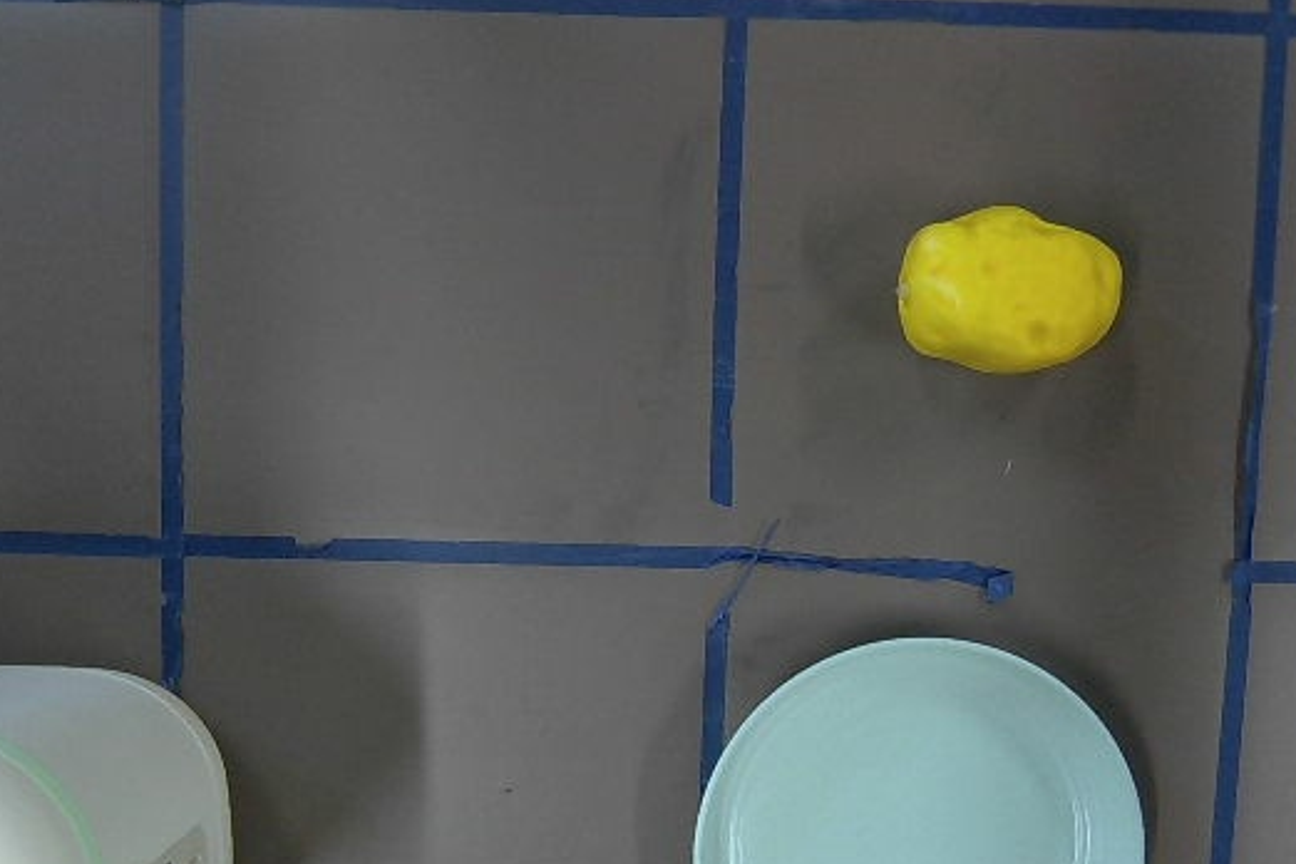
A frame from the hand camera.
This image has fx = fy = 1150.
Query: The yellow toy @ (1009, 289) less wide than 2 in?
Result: no
